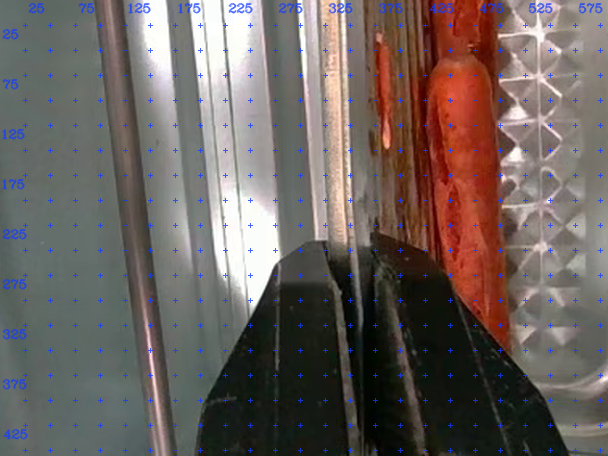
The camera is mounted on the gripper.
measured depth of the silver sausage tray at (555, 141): 0.223 metres
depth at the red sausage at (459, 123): 0.169 metres
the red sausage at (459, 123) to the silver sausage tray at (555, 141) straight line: 0.072 metres
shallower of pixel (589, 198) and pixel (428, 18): Pixel (428, 18)
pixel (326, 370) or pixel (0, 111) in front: Pixel (326, 370)
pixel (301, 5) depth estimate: 0.254 metres
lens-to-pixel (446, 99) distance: 0.168 metres
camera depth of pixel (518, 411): 0.064 metres
